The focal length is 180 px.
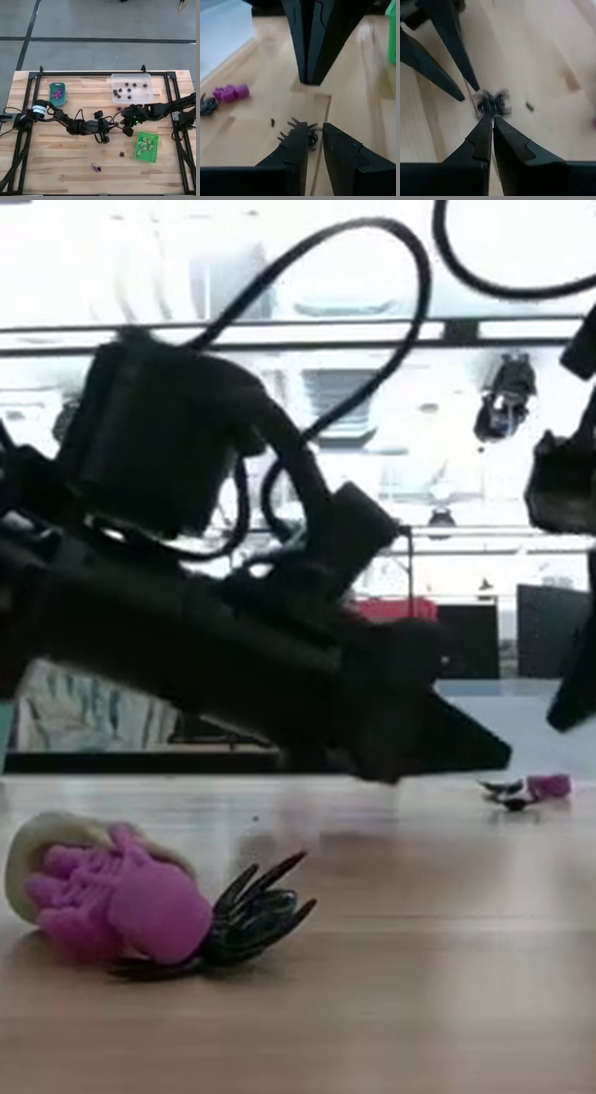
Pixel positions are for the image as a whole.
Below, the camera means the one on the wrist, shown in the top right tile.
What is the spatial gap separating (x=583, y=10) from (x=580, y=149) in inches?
4.83

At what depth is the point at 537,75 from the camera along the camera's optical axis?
15.7cm

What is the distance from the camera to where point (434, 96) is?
0.160m

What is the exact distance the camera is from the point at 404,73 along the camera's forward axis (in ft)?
0.555

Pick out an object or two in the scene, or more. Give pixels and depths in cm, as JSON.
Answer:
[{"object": "tiny black plastic spider", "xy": [491, 102], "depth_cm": 15.2}]

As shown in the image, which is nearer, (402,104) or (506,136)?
(506,136)

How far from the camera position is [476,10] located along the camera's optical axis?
0.594 ft

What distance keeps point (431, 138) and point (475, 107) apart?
4.7cm

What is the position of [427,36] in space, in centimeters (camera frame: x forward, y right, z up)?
(17.8, -7.4, 6.5)

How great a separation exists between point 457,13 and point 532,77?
3.15 inches

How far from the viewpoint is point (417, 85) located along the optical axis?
16.4 centimetres

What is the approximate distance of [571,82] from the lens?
0.500ft

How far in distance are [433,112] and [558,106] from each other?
0.353ft

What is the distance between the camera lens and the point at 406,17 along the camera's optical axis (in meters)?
0.130

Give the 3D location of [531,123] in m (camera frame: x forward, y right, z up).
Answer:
(0.146, 0.027, -0.021)

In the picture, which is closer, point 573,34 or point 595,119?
point 595,119

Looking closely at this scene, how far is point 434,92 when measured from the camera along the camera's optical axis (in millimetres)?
161

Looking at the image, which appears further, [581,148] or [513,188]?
[581,148]
